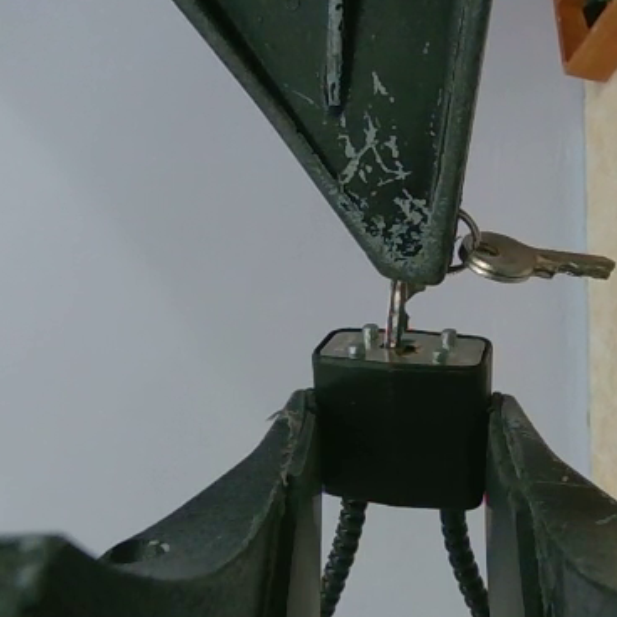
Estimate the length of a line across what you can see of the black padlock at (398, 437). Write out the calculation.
True size ≈ 3.2 cm
Endpoints: (395, 505), (403, 337)
Size in the image = √((403 − 395)² + (505 − 337)²) = 168 px
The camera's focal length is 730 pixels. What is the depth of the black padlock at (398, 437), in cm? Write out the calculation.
Distance from the camera = focal length × true size ÷ size in the image = 730 × 3.2 ÷ 168 = 13.9 cm
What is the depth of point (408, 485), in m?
0.136
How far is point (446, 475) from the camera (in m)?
0.133
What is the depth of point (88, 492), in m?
0.619
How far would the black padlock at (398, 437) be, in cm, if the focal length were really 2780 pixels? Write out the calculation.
Distance from the camera = focal length × true size ÷ size in the image = 2780 × 3.2 ÷ 168 = 53.0 cm
